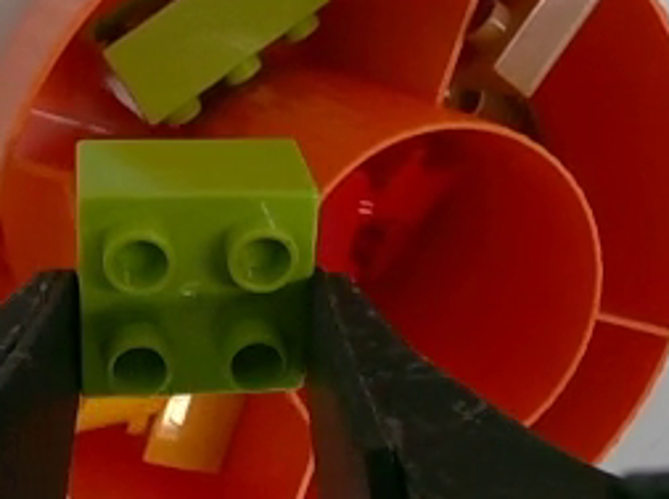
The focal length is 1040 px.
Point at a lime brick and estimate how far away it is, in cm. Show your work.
Position in the image: (196, 265)
Endpoints: (196, 142), (200, 395)
Apparent size = sqrt((200 - 196)^2 + (395 - 142)^2) = 253 px
True size: about 3.6 cm
Depth = focal length * true size / apparent size = 1040 * 3.6 / 253 = 14.8 cm
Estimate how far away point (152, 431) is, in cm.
22.3
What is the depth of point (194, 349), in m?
0.143
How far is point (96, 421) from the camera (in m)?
0.210
